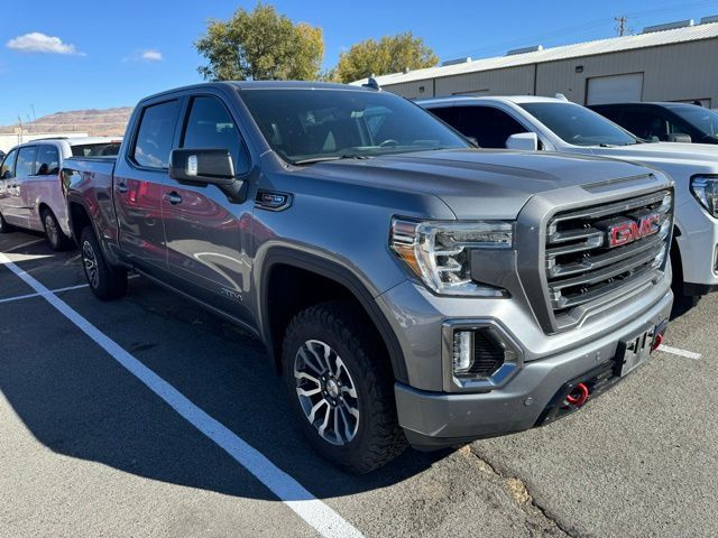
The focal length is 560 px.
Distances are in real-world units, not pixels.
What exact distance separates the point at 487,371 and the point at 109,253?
14.4 ft

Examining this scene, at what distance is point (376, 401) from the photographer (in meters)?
2.41

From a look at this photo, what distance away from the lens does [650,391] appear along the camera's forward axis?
351 cm

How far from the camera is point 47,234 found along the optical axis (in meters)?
9.25

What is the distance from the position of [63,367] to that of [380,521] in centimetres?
304

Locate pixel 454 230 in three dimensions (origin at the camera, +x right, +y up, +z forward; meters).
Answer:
(0.37, 0.15, 2.14)

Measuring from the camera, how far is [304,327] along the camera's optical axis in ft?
8.92

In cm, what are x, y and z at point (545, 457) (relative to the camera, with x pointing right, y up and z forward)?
(96, -97, 287)

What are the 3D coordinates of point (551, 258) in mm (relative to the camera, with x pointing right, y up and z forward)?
(764, 42, 2213)

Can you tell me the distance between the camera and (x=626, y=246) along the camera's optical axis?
2.60 metres

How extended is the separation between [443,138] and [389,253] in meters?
1.88

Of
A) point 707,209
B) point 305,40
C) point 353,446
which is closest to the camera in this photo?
point 353,446

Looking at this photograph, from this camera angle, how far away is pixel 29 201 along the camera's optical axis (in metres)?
9.39

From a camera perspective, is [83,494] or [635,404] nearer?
[83,494]

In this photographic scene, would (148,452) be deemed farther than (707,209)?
No

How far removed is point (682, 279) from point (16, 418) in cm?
466

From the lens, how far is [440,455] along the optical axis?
2953mm

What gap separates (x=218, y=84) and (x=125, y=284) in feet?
10.5

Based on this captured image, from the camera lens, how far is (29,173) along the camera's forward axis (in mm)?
9336

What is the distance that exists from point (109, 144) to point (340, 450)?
8008mm

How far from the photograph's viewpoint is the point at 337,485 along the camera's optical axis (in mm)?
2723

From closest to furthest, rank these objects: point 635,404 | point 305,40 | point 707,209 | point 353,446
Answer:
point 353,446 → point 635,404 → point 707,209 → point 305,40
